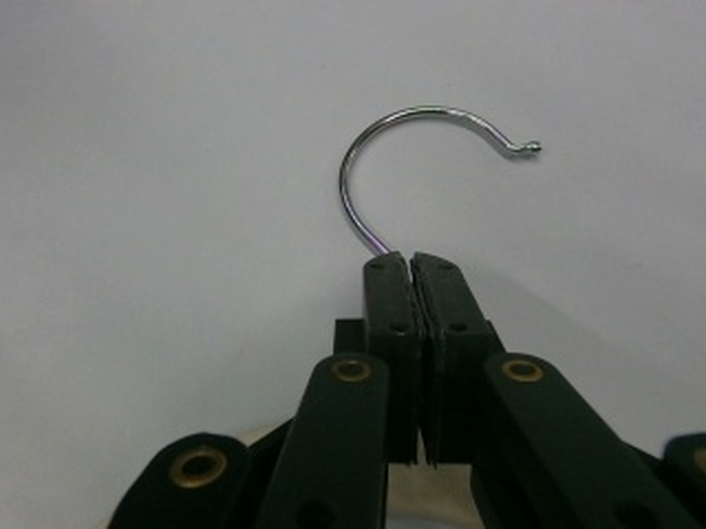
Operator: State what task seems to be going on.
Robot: A gripper seems to be holding or picking up a metal hook.
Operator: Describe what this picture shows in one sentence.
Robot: A curved, shiny metal hook with a small knob at its tip extends from between two dark jaws over a plain, pale surface.
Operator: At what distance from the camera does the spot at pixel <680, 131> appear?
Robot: The depth of the spot at pixel <680, 131> is 12.4 centimeters.
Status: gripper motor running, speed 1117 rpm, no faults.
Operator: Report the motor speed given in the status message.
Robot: 1117 rpm
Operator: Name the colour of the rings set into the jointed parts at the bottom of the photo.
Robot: The rings are a brassy gold colour.
